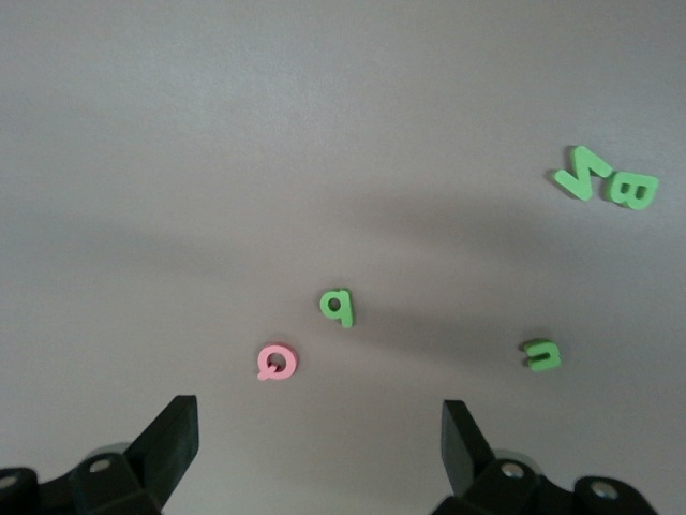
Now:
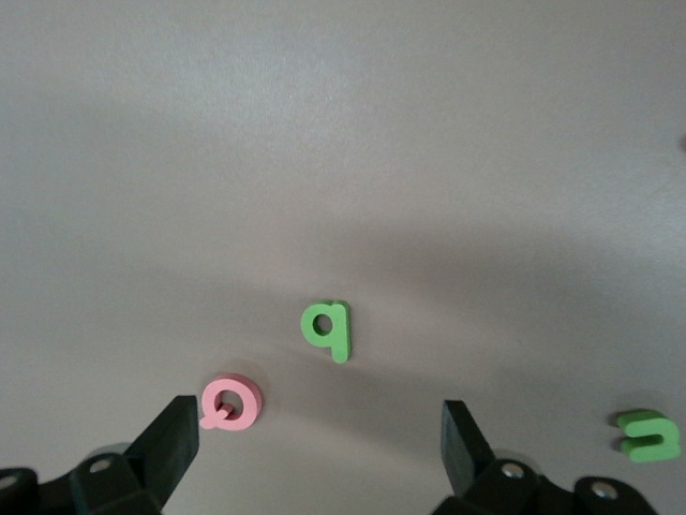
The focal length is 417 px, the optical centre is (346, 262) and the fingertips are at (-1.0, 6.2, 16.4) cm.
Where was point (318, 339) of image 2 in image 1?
[332, 314]
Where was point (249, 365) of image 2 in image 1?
[286, 335]
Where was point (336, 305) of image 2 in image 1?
[342, 291]
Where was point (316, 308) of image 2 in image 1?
[329, 294]
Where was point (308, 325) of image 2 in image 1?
[324, 305]
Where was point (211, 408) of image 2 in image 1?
[265, 365]
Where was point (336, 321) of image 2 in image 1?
[343, 301]
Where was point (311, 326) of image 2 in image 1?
[327, 306]
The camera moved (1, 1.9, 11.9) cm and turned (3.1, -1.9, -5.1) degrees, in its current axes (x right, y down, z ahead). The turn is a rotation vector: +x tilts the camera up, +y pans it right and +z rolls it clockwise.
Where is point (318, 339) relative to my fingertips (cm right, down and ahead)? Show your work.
Match in image 1: (332, 314)
Lens distortion: small
Without the rotation = (332, 314) rotated by (-3.1, 1.9, 5.1) degrees = (340, 336)
Parallax in x = 340 - 318 = 22 px
Pixels from centre = 340 - 346 = -6 px
Depth = (focal length × move right - pixels from centre × move ahead) / parallax = (417 × 1 - (-6) × 11.9) / 22 = (417 - (-71.4)) / 22 = 488.4 / 22 = 22.2 cm
Right of the camera = (x - centre x) × depth / focal length = (318 - 346) × 22.2 / 417 = -1.5 cm
Down from the camera = (y - centre y) × depth / focal length = (339 - 262) × 22.2 / 417 = 4.1 cm
From the fingertips = (right, down, depth) - fingertips = (-1.5, 4.1, 22.2) - (-1.0, 6.2, 16.4) = (-0.5, -2.1, 5.8) cm
Between the fingers? no
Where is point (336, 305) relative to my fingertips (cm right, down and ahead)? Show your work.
Match in image 1: (342, 291)
Lens distortion: small
Without the rotation = (342, 291) rotated by (-3.1, 1.9, 5.1) degrees = (352, 314)
Parallax in x = 352 - 336 = 16 px
Pixels from centre = 352 - 346 = 6 px
Depth = (focal length × move right - pixels from centre × move ahead) / parallax = (417 × 1 - 6 × 11.9) / 16 = (417 - 71.4) / 16 = 345.6 / 16 = 21.6 cm
Right of the camera = (x - centre x) × depth / focal length = (336 - 346) × 21.6 / 417 = -0.5 cm
Down from the camera = (y - centre y) × depth / focal length = (305 - 262) × 21.6 / 417 = 2.2 cm
From the fingertips = (right, down, depth) - fingertips = (-0.5, 2.2, 21.6) - (-1.0, 6.2, 16.4) = (0.5, -4.0, 5.2) cm
Between the fingers? no
